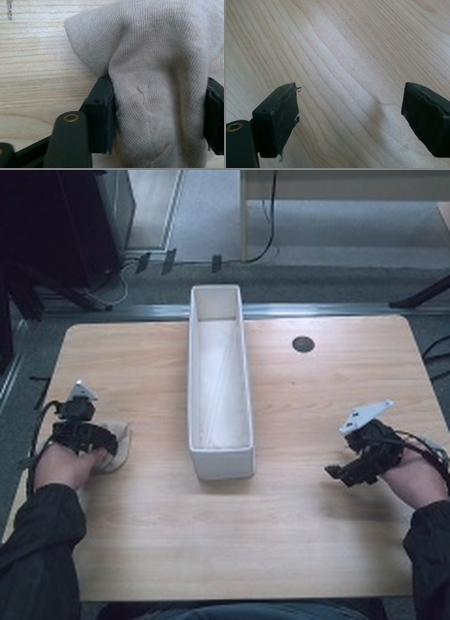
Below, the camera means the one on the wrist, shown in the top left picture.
[INFO] the beige balled sock at pixel <160, 89> camera distance: 84 mm
[INFO] the spot at <117, 45> camera distance: 84 mm
[INFO] the spot at <121, 24> camera distance: 80 mm
[INFO] the spot at <30, 157> camera distance: 68 mm
[INFO] the spot at <170, 143> camera distance: 82 mm
[INFO] the spot at <131, 19> camera distance: 78 mm
